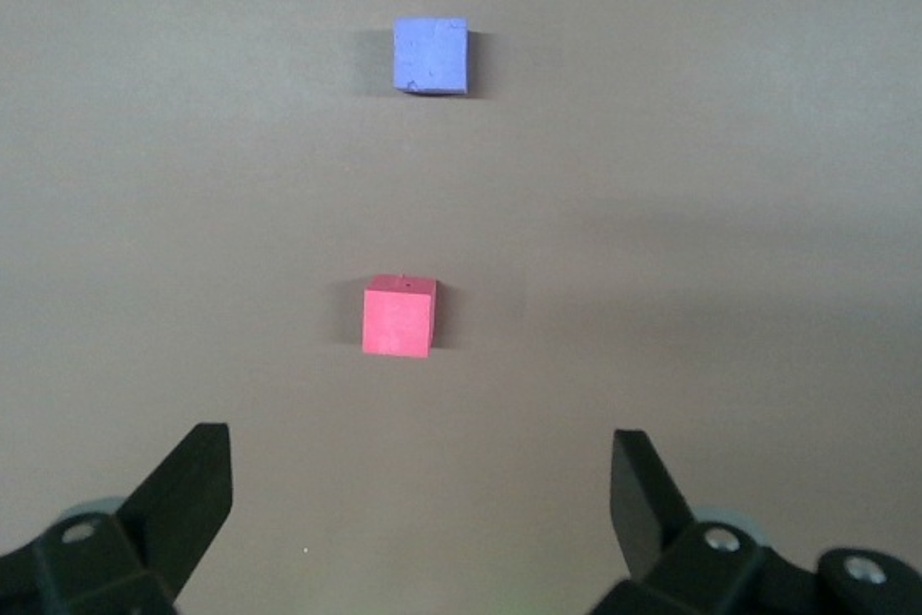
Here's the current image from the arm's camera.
lateral offset of the red-pink block from the gripper fingers? In m, please. Reply in plain English.
Should be 0.046 metres left.

Teleop check: in the wrist view, should I jog up or down to line up with the purple-blue cube, and how far? In m, please. Reply in plain English.
About 0.176 metres up.

how far is the red-pink block in front of gripper along the direction its pointing
In m, please. Reply in plain English.
Still 0.411 metres.

Robot, how far forward along the gripper's pointing direction is the purple-blue cube from your fingertips? In m, please. Reply in plain English.
About 0.399 metres, forward only.

